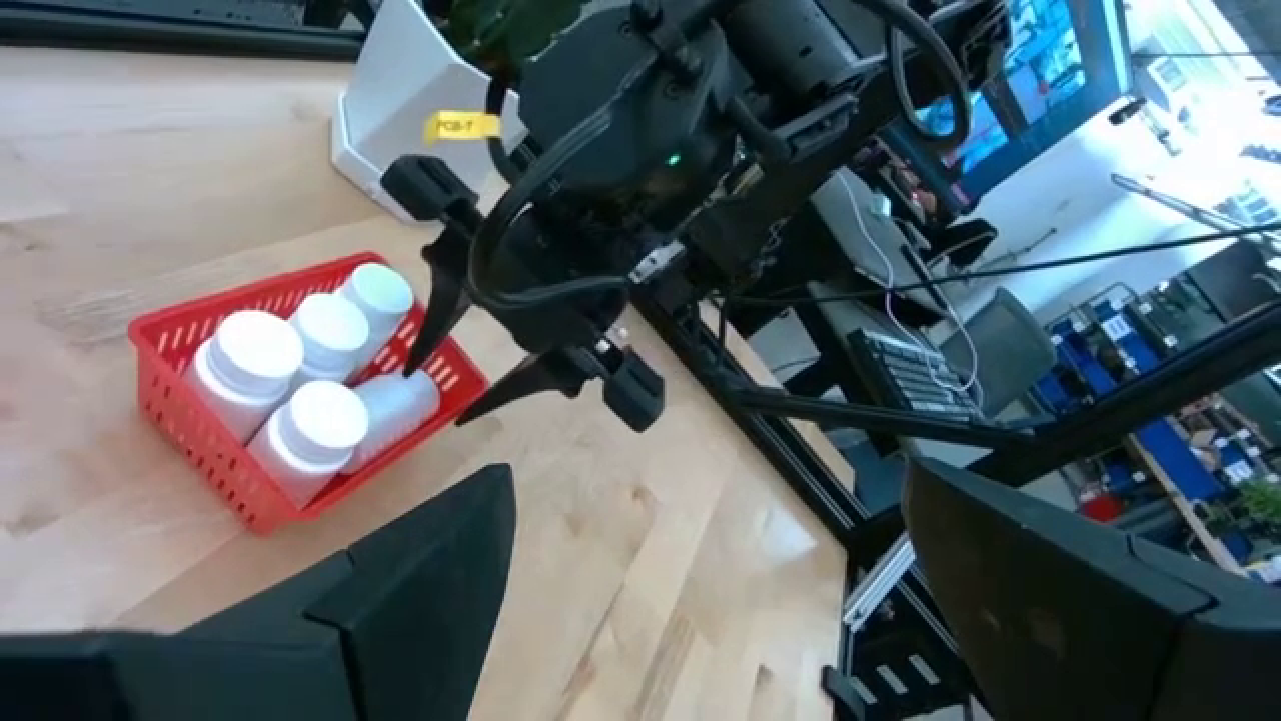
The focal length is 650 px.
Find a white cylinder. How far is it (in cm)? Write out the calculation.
Position in the image: (247, 361)
Edges: (210, 407), (287, 323)
Size in pixels = sqrt((287 - 210)^2 + (407 - 323)^2) = 114 px
Real size ≈ 4.9 cm
Depth = focal length * real size / size in pixels = 650 * 4.9 / 114 = 27.9 cm
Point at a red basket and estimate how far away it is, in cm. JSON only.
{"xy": [171, 331], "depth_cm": 28.9}
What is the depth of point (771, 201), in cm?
62.4
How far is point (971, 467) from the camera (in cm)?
68.3
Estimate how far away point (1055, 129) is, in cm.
142.7
